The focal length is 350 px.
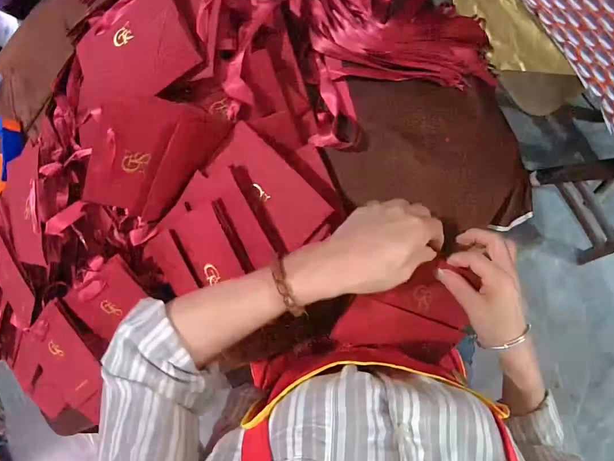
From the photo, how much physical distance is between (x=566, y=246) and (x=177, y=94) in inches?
37.83

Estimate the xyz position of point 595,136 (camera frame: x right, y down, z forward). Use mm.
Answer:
(852, -314, 763)

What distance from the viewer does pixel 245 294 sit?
10.01 inches

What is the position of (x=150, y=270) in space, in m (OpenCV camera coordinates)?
(-0.207, 0.049, 0.427)

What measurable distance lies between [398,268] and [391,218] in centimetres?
4.0

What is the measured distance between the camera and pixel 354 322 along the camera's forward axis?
1.208ft

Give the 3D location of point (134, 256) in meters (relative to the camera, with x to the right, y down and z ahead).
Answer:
(-0.227, 0.029, 0.419)

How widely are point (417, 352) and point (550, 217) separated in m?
0.680

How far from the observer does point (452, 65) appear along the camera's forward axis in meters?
0.358

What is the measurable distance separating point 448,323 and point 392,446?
21.0 cm

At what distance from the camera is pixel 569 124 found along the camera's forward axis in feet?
2.641

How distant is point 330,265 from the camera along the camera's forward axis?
0.255 metres

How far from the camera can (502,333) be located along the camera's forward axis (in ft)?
0.926

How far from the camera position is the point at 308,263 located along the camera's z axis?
0.838 ft

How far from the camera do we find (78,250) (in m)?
0.408

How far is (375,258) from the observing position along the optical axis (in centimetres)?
25.8
